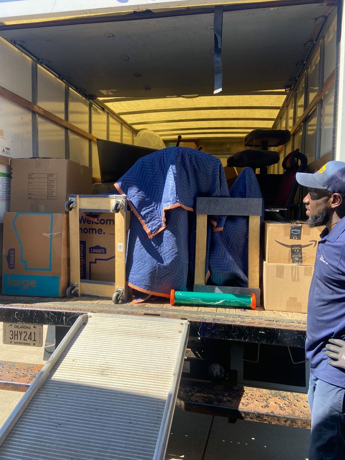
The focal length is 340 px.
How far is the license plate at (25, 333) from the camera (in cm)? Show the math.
Opposite edges: (2, 333), (43, 336)
Real span ≈ 25.6 cm
Span in the image = √((43 - 2)² + (336 - 333)²) = 41 px
Distance = focal length × real span / span in the image = 340 × 25.6 / 41 = 212.3 cm
